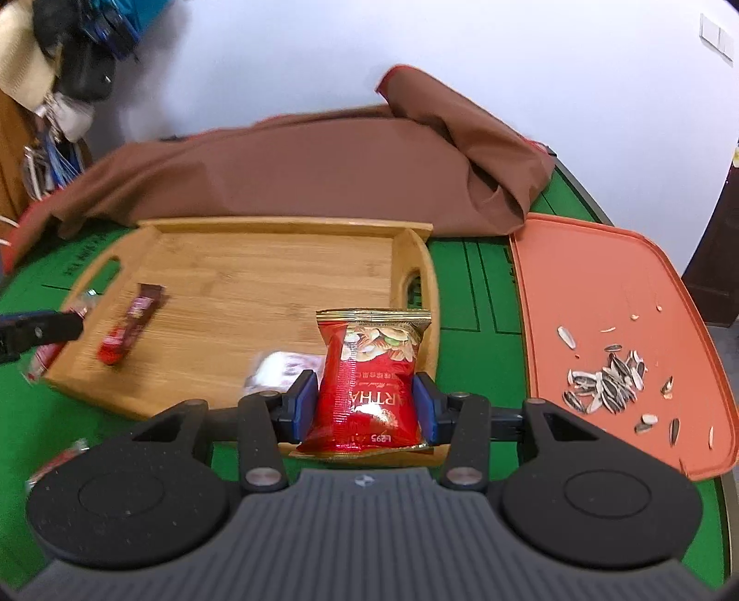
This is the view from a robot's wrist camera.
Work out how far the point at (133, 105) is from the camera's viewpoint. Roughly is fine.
0.79 meters
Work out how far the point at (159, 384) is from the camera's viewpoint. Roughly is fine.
0.24 meters
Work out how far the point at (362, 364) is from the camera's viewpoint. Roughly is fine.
0.14 meters
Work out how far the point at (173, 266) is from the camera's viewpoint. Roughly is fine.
0.34 meters
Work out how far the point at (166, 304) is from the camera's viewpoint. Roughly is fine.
0.30 meters
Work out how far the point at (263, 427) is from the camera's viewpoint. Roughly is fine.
0.08 meters
